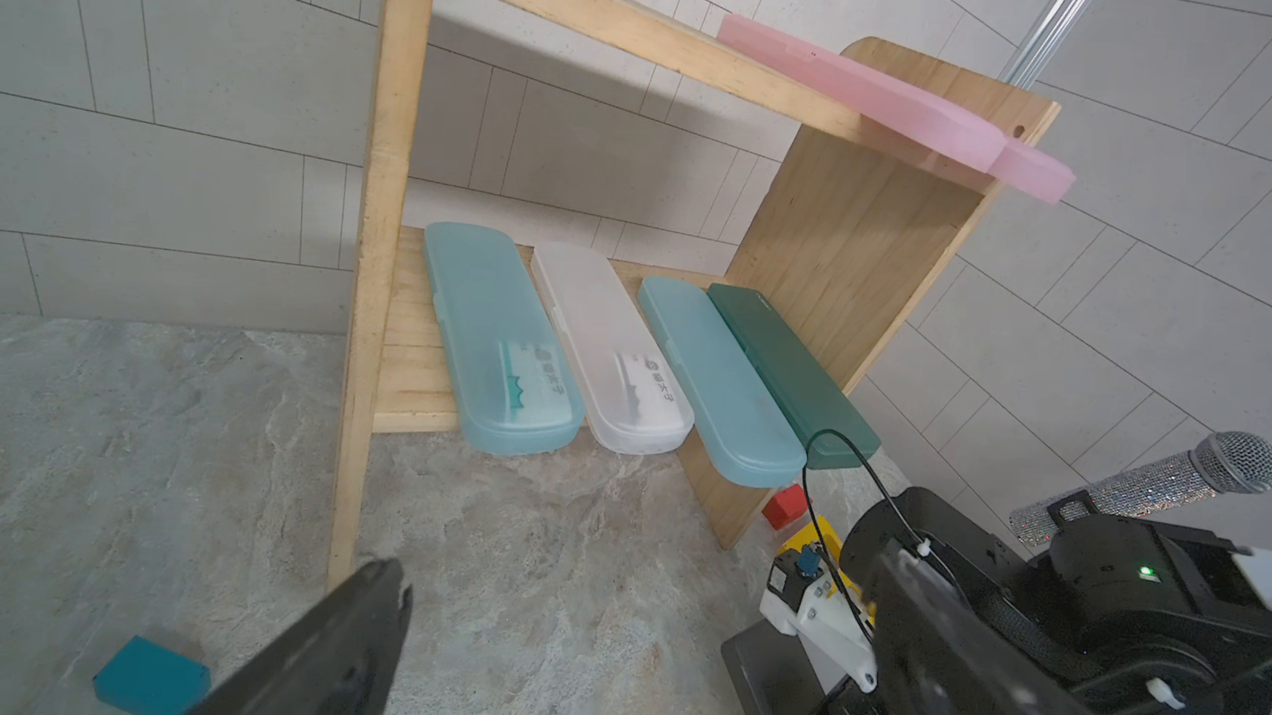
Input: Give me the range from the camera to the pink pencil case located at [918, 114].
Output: 9.5in
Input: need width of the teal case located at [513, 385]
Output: 2.8in
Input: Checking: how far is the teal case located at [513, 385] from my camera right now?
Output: 11.5in
